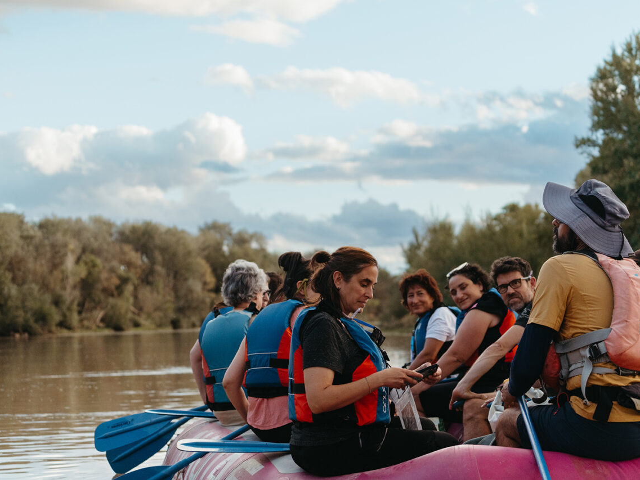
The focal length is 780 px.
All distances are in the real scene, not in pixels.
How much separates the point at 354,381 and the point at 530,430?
0.80m

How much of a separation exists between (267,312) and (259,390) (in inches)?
18.3

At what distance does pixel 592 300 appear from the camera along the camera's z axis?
127 inches

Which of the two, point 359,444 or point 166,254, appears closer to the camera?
point 359,444

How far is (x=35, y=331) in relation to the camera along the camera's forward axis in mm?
44221

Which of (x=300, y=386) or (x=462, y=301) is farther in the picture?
(x=462, y=301)

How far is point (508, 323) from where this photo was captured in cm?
521

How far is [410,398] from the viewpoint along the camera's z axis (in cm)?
393

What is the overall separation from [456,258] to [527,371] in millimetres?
31898

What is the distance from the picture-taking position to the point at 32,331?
44.1m

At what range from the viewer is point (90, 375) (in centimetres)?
1868

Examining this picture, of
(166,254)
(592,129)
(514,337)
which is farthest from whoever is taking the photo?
(166,254)

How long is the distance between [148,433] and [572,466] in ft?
15.6

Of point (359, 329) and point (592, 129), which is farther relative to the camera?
point (592, 129)

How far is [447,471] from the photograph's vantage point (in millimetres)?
3424

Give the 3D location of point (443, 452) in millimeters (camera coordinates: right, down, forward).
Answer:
(551, 947, 3504)

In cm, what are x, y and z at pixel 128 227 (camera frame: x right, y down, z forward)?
(-1562, -101, 6358)

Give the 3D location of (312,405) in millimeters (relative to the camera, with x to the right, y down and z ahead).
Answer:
(-34, 704, 3340)

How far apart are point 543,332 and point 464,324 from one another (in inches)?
78.6

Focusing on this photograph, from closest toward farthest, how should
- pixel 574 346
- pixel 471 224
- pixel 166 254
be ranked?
pixel 574 346 < pixel 471 224 < pixel 166 254

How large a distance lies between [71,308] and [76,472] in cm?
4280

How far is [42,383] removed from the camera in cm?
1662

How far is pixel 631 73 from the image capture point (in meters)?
29.8
